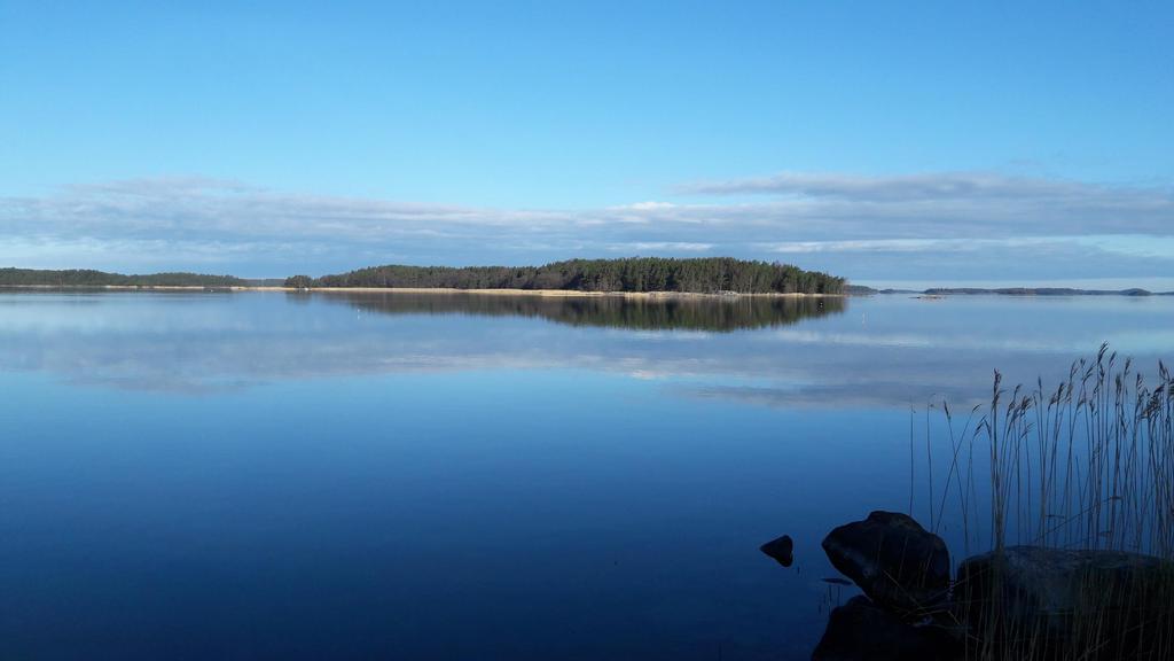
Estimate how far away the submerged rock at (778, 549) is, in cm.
722.3
